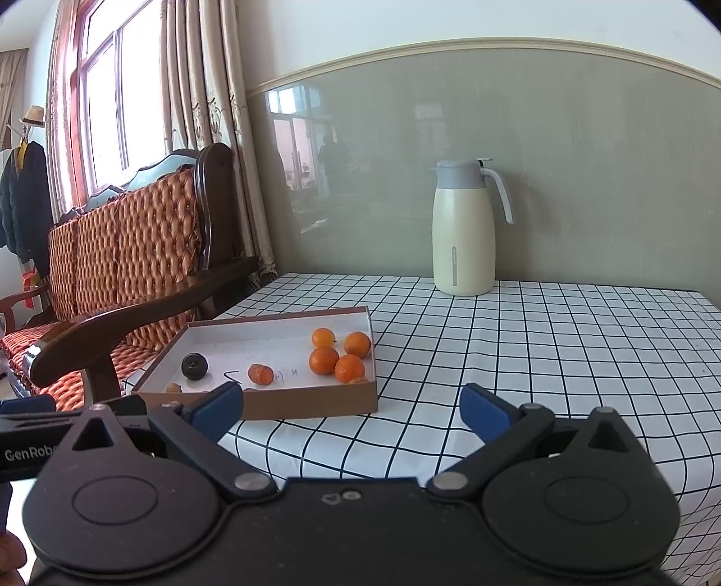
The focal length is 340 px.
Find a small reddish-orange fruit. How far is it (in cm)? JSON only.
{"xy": [260, 374], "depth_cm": 44.4}
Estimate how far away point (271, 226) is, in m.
0.957
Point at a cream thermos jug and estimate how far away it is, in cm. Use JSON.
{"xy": [464, 227], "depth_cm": 61.2}
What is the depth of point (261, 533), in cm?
4.3
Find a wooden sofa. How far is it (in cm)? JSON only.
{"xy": [126, 270], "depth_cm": 96.7}
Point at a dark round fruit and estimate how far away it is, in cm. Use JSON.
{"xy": [194, 365], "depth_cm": 47.0}
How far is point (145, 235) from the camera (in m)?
0.899
